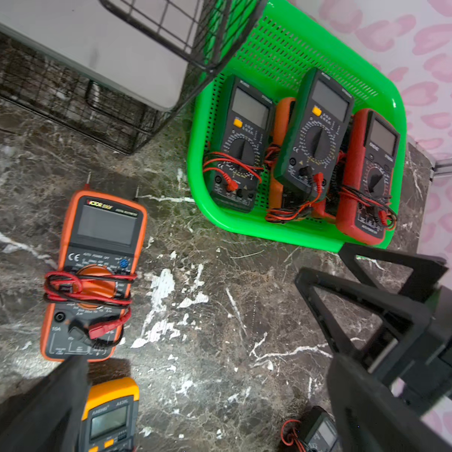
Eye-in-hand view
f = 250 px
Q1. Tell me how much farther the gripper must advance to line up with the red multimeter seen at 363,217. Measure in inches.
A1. About 10.8 in, forward only.

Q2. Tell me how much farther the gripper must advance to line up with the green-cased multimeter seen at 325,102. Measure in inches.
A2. About 13.3 in, forward only.

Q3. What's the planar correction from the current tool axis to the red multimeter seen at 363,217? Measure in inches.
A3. In the gripper frame, pointing the fingers straight at the red multimeter seen at 363,217 calls for a shift of 9.0 in right and 2.8 in down.

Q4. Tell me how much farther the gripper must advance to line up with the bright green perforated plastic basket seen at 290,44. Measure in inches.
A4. About 12.9 in, forward only.

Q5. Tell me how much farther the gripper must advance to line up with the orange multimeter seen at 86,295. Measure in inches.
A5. About 5.3 in, forward only.

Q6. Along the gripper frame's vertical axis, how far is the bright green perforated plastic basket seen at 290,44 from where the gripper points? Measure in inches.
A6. The gripper should go 5.4 in up.

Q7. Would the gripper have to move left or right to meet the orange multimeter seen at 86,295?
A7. I'm going with left.

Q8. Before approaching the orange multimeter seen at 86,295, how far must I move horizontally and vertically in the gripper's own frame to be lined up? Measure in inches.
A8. The gripper should go 4.8 in left and 3.4 in down.

